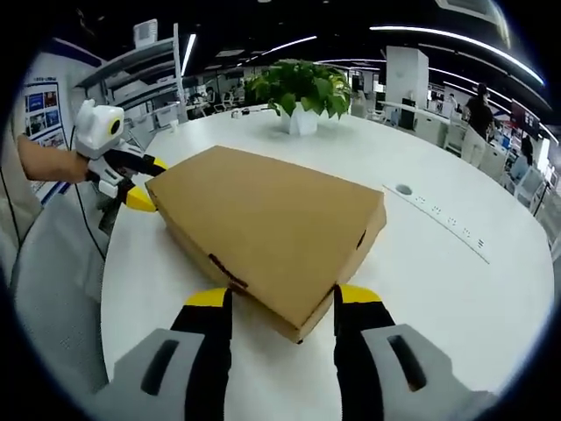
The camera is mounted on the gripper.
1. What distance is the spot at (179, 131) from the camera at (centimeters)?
107.8 cm.
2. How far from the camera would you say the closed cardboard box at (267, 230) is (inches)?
That's 5.4 in.
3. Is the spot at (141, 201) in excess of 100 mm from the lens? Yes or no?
yes
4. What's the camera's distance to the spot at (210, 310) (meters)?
About 0.078 m from the camera.
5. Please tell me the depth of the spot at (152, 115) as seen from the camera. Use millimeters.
Maybe 1636 mm.
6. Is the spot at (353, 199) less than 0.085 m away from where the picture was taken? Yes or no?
no
